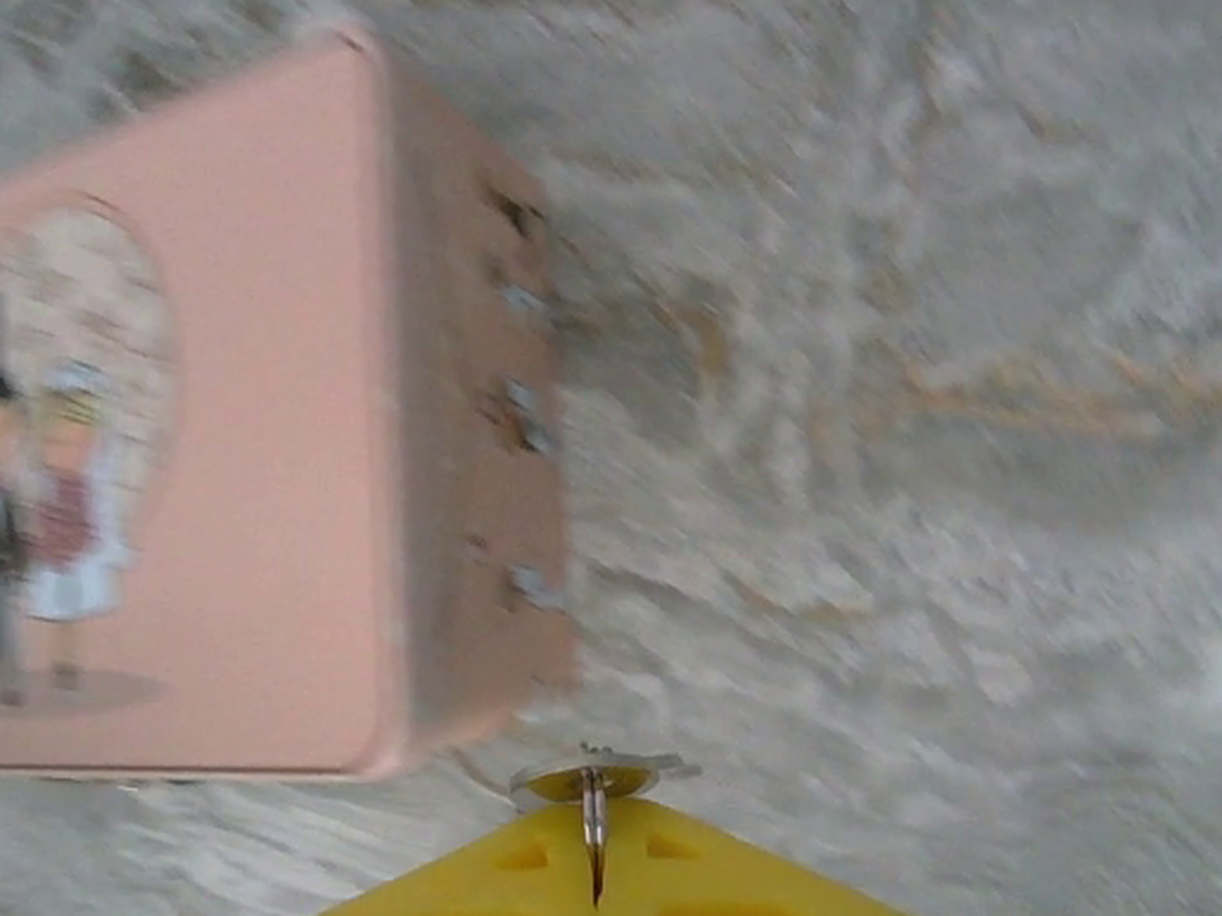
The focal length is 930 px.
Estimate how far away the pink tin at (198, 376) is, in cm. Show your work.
True size ≈ 17.4 cm
Edges: (198, 93), (198, 774)
Size in pixels = 774 − 93 = 681 px
Depth = focal length × true size ÷ size in pixels = 930 × 17.4 ÷ 681 = 23.8 cm
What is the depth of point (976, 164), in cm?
23.7
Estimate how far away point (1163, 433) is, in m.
0.21
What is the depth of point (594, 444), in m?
0.28
